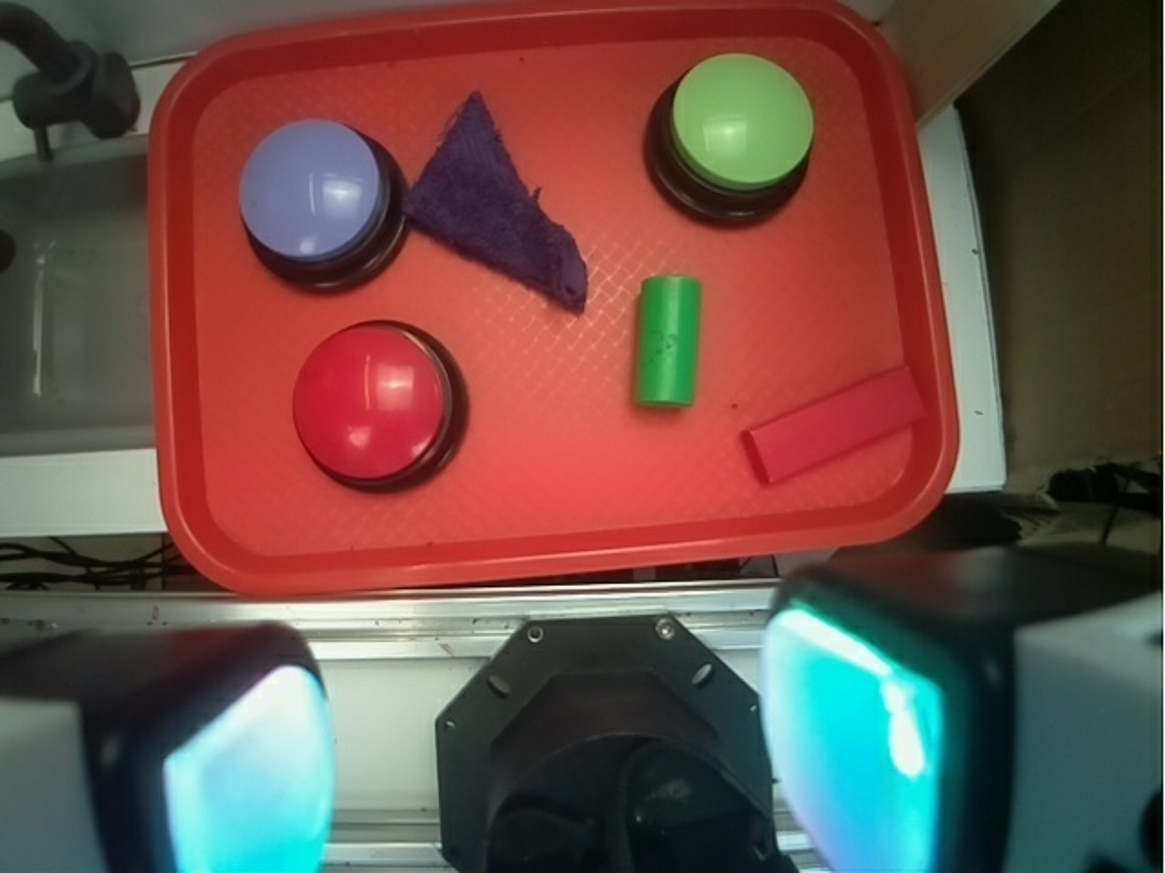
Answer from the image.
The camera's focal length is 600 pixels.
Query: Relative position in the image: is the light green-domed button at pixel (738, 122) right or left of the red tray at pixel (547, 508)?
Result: right
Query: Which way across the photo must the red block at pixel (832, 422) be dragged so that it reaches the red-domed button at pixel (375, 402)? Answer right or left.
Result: left
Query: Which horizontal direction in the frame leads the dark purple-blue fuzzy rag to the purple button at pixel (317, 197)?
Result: left
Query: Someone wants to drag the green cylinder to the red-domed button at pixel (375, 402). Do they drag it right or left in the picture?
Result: left
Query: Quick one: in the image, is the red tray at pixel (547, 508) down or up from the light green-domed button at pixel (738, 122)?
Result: down
